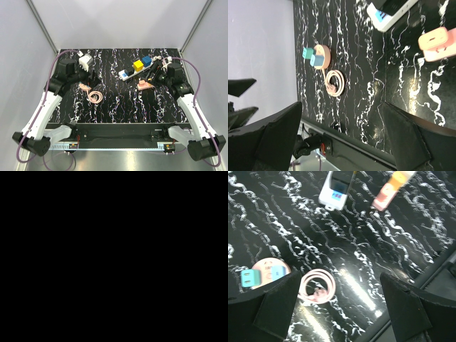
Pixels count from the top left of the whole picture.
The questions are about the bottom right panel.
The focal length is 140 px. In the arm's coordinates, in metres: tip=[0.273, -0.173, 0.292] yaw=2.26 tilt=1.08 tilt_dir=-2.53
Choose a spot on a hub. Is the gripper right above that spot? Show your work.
Hub: pixel (268, 274)
Going straight down, the gripper lands at: (327, 283)
Offset right in the image ≈ -0.163 m
Offset up in the image ≈ 0.019 m
Image right, in the arm's axes = (cos(yaw), sin(yaw)) = (cos(2.26), sin(2.26)) = (-0.636, 0.772)
Image up, in the arm's axes = (-sin(yaw), cos(yaw)) = (-0.772, -0.636)
Move = offset right · image right + offset up · image up = -0.163 · (-0.636, 0.772) + 0.019 · (-0.772, -0.636) = (0.089, -0.138) m
Target = tip + move = (0.273, -0.173) + (0.089, -0.138) = (0.362, -0.311) m
Distance to move = √(0.089² + (-0.138)²) = 0.164 m
Lined up (within 0.02 m)? 0.164 ≥ 0.02, so no
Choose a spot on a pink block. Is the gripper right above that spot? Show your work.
Pink block: pixel (386, 195)
Going straight down, the gripper lands at: (327, 283)
Offset right in the image ≈ 0.166 m
Offset up in the image ≈ 0.265 m
Image right, in the arm's axes = (cos(yaw), sin(yaw)) = (cos(2.26), sin(2.26)) = (-0.636, 0.772)
Image up, in the arm's axes = (-sin(yaw), cos(yaw)) = (-0.772, -0.636)
Move = offset right · image right + offset up · image up = 0.166 · (-0.636, 0.772) + 0.265 · (-0.772, -0.636) = (-0.310, -0.040) m
Target = tip + move = (0.273, -0.173) + (-0.310, -0.040) = (-0.037, -0.213) m
Distance to move = √((-0.310)² + (-0.040)²) = 0.313 m
Lined up (within 0.02 m)? 0.313 ≥ 0.02, so no
